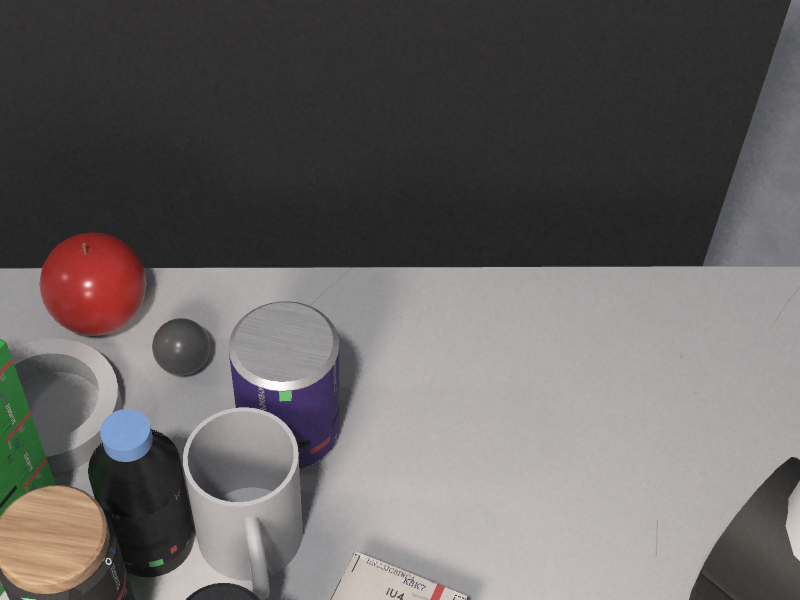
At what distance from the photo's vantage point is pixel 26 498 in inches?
29.97

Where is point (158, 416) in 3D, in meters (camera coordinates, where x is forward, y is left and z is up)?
(0.973, 0.178, -0.086)

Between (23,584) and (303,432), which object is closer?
(23,584)

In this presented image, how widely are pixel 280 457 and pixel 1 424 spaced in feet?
0.613

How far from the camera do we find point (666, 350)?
1025 millimetres

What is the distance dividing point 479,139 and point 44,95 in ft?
1.386

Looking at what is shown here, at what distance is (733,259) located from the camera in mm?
2195

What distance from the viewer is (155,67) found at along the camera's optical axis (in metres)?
1.228

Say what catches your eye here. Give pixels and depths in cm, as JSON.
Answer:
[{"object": "can", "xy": [290, 372], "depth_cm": 86.8}, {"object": "ball", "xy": [181, 346], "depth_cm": 96.5}]

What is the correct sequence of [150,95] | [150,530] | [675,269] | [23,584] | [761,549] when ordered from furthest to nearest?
[150,95] > [675,269] > [150,530] > [761,549] > [23,584]

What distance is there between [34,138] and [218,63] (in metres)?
0.212

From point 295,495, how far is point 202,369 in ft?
0.606

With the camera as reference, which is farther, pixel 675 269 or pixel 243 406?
pixel 675 269

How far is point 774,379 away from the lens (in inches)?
39.81

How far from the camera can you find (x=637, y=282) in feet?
3.497

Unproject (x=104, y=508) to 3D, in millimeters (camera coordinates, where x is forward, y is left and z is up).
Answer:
(831, 186, -131)

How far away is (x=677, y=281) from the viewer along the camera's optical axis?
1068mm

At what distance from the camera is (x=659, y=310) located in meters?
1.049
